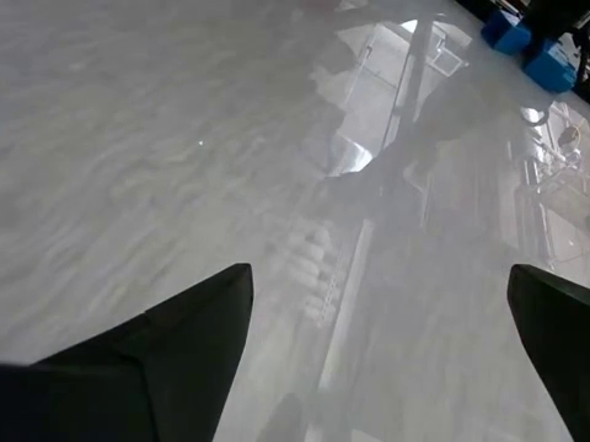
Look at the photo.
Input: how wide is the blue block @ 550,69, more than 10 cm?
Output: no
